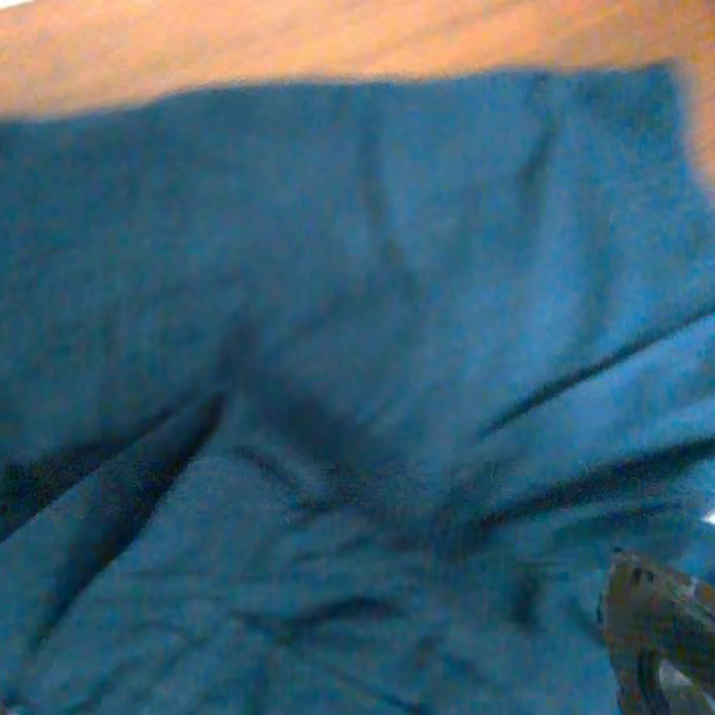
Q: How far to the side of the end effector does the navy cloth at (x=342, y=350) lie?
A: Right: 1.0 inches
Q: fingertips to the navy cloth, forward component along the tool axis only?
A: 9.1 inches
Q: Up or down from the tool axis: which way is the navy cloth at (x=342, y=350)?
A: Down
